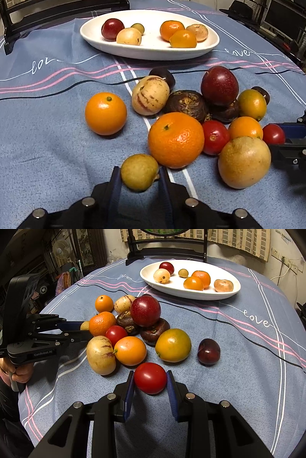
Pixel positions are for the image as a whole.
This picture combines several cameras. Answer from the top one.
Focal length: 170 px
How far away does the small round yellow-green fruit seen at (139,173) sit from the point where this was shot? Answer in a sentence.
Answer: In camera coordinates, the small round yellow-green fruit seen at (139,173) has a depth of 0.112 m.
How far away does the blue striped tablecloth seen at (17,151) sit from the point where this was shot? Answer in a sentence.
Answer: In camera coordinates, the blue striped tablecloth seen at (17,151) has a depth of 0.127 m.
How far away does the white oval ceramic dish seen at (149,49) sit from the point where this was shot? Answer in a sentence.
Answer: In camera coordinates, the white oval ceramic dish seen at (149,49) has a depth of 0.187 m.
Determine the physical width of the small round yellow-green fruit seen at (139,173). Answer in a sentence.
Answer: Side to side, the width of the small round yellow-green fruit seen at (139,173) is about 0.028 m.
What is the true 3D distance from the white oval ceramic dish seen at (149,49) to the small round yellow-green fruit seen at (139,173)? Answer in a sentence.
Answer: The distance separating the white oval ceramic dish seen at (149,49) and the small round yellow-green fruit seen at (139,173) is roughly 0.148 m.
